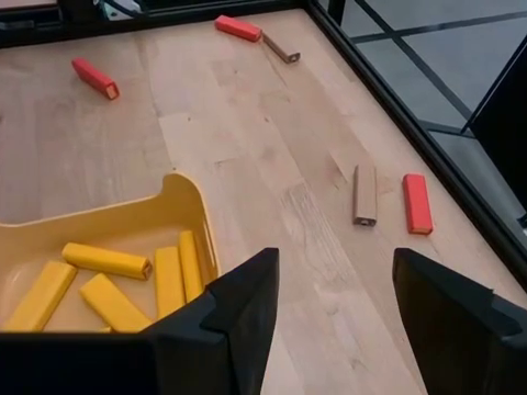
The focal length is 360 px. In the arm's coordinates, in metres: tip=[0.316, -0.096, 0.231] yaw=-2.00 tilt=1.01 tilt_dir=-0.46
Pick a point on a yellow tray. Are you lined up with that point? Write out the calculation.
Yellow tray: pixel (2, 252)
Going straight down, the gripper lands at: (306, 389)
Gap right in the image ≈ -0.266 m
Gap up in the image ≈ 0.097 m
Image right, in the arm's axes = (cos(yaw), sin(yaw)) = (cos(-2.00), sin(-2.00)) = (-0.416, -0.909)
Image up, in the arm's axes = (-sin(yaw), cos(yaw)) = (0.909, -0.416)
Move = gap right × image right + gap up × image up = -0.266 × (-0.416, -0.909) + 0.097 × (0.909, -0.416) = (0.199, 0.201) m
Target = tip + move = (0.316, -0.096) + (0.199, 0.201) = (0.515, 0.105) m
Length of the move = √(0.199² + 0.201²) = 0.283 m
Lined up (within 0.02 m)? 0.283 ≥ 0.02, so no
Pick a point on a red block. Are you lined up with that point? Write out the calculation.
Red block: pixel (419, 225)
Going straight down, the gripper lands at: (306, 389)
Gap right in the image ≈ 0.123 m
Gap up in the image ≈ 0.159 m
Image right, in the arm's axes = (cos(yaw), sin(yaw)) = (cos(-2.00), sin(-2.00)) = (-0.416, -0.909)
Image up, in the arm's axes = (-sin(yaw), cos(yaw)) = (0.909, -0.416)
Move = gap right × image right + gap up × image up = 0.123 × (-0.416, -0.909) + 0.159 × (0.909, -0.416) = (0.093, -0.178) m
Target = tip + move = (0.316, -0.096) + (0.093, -0.178) = (0.409, -0.274) m
Length of the move = √(0.093² + (-0.178)²) = 0.201 m
Lined up (within 0.02 m)? 0.201 ≥ 0.02, so no
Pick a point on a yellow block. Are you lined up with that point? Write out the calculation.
Yellow block: pixel (34, 311)
Going straight down, the gripper lands at: (306, 389)
Gap right in the image ≈ -0.230 m
Gap up in the image ≈ 0.052 m
Image right, in the arm's axes = (cos(yaw), sin(yaw)) = (cos(-2.00), sin(-2.00)) = (-0.416, -0.909)
Image up, in the arm's axes = (-sin(yaw), cos(yaw)) = (0.909, -0.416)
Move = gap right × image right + gap up × image up = -0.230 × (-0.416, -0.909) + 0.052 × (0.909, -0.416) = (0.143, 0.187) m
Target = tip + move = (0.316, -0.096) + (0.143, 0.187) = (0.459, 0.091) m
Length of the move = √(0.143² + 0.187²) = 0.235 m
Lined up (within 0.02 m)? 0.235 ≥ 0.02, so no
